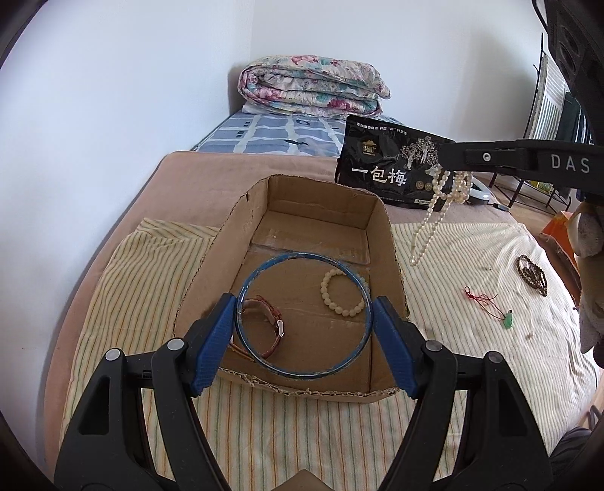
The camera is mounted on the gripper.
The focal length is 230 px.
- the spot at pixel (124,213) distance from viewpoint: 33 cm
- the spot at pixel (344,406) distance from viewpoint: 16 cm
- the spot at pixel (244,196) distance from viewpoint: 27 cm
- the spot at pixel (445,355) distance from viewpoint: 6 cm
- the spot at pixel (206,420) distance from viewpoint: 14 cm
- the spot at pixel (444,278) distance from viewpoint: 29 cm
